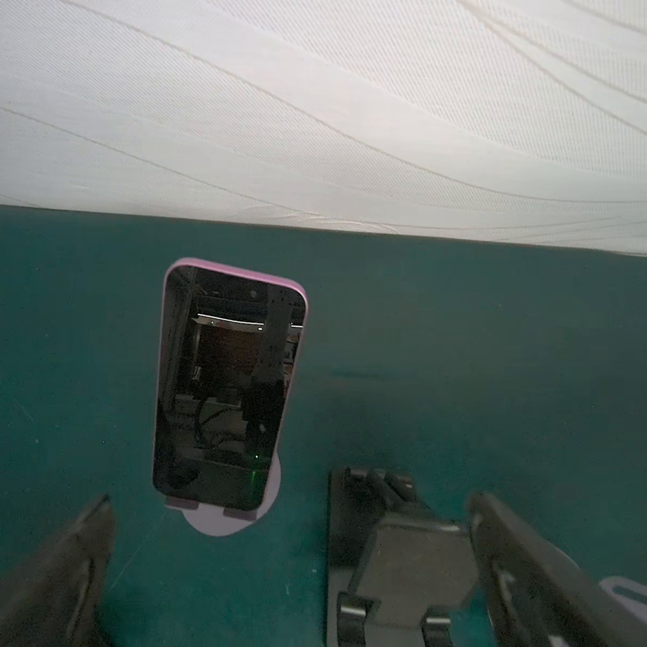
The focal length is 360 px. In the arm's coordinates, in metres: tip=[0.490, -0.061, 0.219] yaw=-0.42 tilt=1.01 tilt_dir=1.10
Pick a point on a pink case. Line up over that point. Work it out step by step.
Pink case: pixel (227, 386)
Where the gripper would land: (263, 537)
Offset right in the picture ~ -0.025 m
Offset up in the picture ~ 0.063 m
Picture right, in the arm's axes = (cos(yaw), sin(yaw)) = (cos(-0.42), sin(-0.42)) = (0.913, -0.408)
Picture up, in the arm's axes = (-sin(yaw), cos(yaw)) = (0.408, 0.913)
Move = offset right * picture right + offset up * picture up = -0.025 * (0.913, -0.408) + 0.063 * (0.408, 0.913) = (0.003, 0.068) m
Goal = tip + move = (0.490, -0.061) + (0.003, 0.068) = (0.493, 0.007) m
Length of the move = sqrt(0.003**2 + 0.068**2) = 0.068 m
Lined up already (within 0.02 m)? 0.068 >= 0.02, so no
